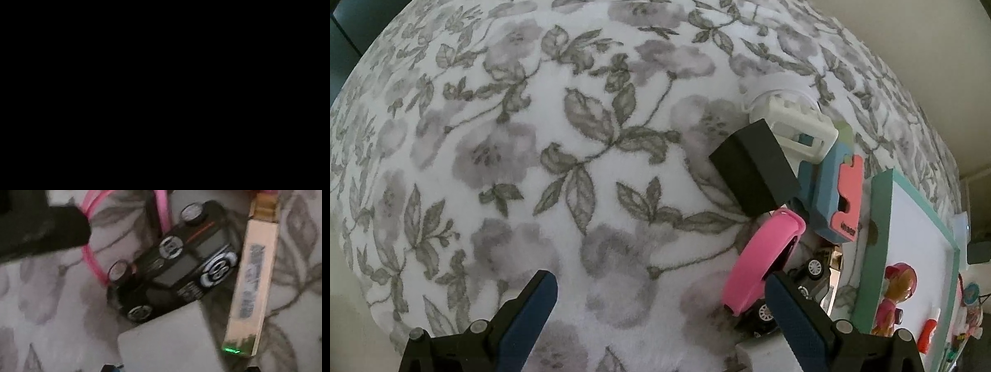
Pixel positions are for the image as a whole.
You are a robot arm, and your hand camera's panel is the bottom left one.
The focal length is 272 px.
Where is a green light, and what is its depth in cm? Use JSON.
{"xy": [251, 293], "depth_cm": 11.5}
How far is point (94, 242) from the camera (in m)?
0.169
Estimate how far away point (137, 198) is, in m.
0.168
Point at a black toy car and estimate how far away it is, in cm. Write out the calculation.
Pixel: (174, 266)
Edge pixels: (118, 313), (230, 223)
Size in the image = sqrt((230 - 118)^2 + (313 - 223)^2) = 144 px
True size ≈ 6.5 cm
Depth = focal length * true size / size in the image = 272 * 6.5 / 144 = 12.3 cm
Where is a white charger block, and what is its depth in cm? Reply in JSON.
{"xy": [174, 364], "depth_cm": 11.0}
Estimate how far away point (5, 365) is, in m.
0.167
